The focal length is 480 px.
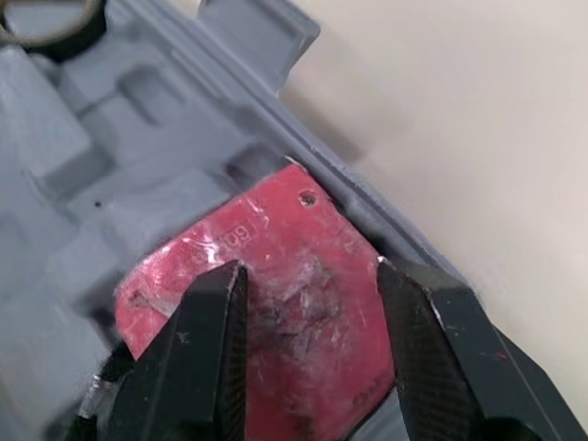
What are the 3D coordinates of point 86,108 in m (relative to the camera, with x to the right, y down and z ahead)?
(-0.063, -0.034, 0.143)

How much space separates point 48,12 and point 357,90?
0.109 m

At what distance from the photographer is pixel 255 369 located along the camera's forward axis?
3.87 inches

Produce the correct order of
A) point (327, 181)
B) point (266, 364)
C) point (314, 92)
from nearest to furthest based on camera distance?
point (266, 364)
point (327, 181)
point (314, 92)

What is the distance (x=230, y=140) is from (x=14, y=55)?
0.079m

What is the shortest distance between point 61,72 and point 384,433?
0.141 m

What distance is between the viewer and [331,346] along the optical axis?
0.099 m

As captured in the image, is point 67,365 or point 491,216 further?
point 491,216

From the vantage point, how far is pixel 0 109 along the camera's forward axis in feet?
0.479

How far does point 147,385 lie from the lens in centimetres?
6.2

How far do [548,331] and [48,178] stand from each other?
0.132m

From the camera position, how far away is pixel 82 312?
0.373 ft

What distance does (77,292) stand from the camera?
0.373ft

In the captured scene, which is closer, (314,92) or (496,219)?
(496,219)

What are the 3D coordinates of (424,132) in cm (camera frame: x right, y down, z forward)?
(3.7, -2.5, 14.2)

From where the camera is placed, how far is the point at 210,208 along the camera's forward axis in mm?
120

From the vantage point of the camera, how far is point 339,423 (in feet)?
0.305

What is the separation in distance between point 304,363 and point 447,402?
1.50 inches

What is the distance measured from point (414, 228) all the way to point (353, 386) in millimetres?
39

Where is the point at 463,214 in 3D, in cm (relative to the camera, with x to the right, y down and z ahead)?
(4.4, -0.1, 12.9)

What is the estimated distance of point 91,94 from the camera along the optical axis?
0.146 m

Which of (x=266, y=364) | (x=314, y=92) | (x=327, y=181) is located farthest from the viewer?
(x=314, y=92)
